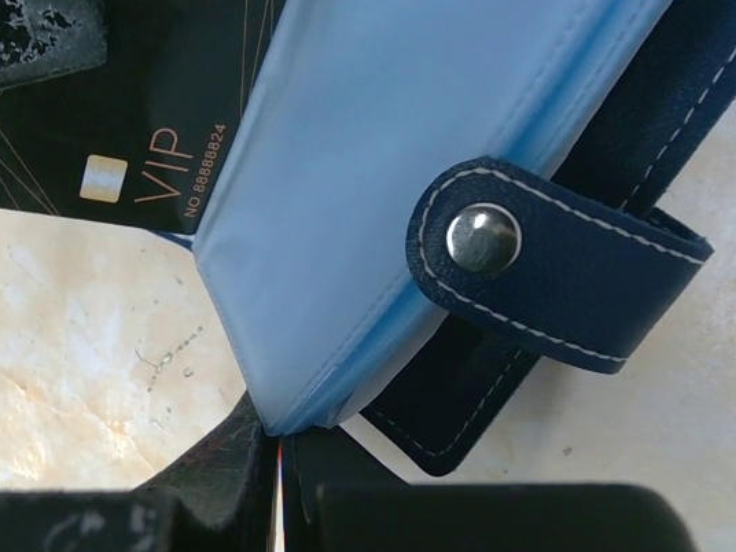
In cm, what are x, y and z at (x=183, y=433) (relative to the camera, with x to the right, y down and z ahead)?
(-5.5, 4.7, 17.0)

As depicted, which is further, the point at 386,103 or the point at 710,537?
the point at 710,537

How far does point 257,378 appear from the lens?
11.0cm

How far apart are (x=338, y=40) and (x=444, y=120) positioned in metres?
0.031

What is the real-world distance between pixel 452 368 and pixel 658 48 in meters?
0.055

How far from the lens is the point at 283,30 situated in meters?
0.120

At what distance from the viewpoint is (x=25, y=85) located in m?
0.108

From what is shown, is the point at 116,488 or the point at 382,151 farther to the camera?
the point at 116,488

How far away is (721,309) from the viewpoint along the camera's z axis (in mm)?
113

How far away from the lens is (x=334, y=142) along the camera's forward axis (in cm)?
10.7

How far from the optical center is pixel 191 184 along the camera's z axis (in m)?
0.133

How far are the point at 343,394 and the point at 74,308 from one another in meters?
0.116

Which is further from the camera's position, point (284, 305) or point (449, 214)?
point (284, 305)

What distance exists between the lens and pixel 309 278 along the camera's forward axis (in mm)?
106

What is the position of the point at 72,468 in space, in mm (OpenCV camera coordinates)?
(-104, 68, 195)

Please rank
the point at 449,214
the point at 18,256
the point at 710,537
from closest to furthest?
1. the point at 449,214
2. the point at 710,537
3. the point at 18,256

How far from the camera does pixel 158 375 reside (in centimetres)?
16.8

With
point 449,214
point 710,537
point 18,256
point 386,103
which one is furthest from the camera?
point 18,256

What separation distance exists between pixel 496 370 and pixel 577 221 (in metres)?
0.033

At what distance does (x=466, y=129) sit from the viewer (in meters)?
0.089

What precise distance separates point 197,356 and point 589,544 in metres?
0.141

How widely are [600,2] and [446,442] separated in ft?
0.235

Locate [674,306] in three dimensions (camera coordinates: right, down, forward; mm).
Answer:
(56, 6, 116)
